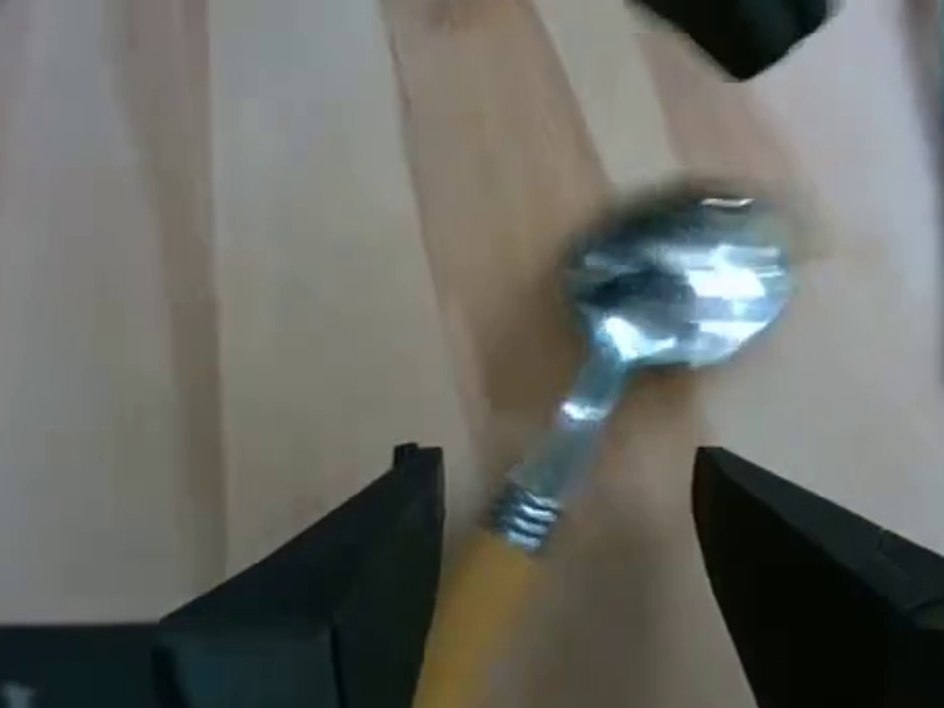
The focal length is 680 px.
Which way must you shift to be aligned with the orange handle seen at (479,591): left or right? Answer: Looks like left.
